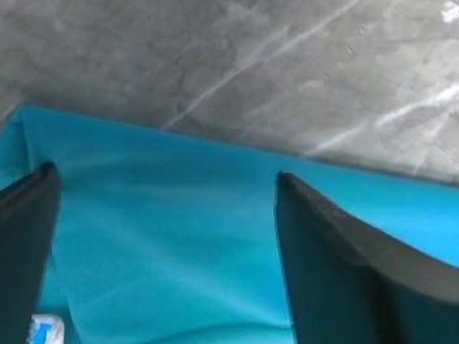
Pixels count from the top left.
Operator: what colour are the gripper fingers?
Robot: black or dark grey
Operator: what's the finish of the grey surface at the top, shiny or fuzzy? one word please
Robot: shiny
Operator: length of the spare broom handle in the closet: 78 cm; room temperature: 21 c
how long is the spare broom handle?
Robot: the spare broom handle is 78 cm long.
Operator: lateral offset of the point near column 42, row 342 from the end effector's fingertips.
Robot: left: 1.9 in
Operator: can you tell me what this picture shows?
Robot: a close-up of a bright blue cloth lying on a shiny grey surface, with two dark gripper fingers reaching in from the bottom.
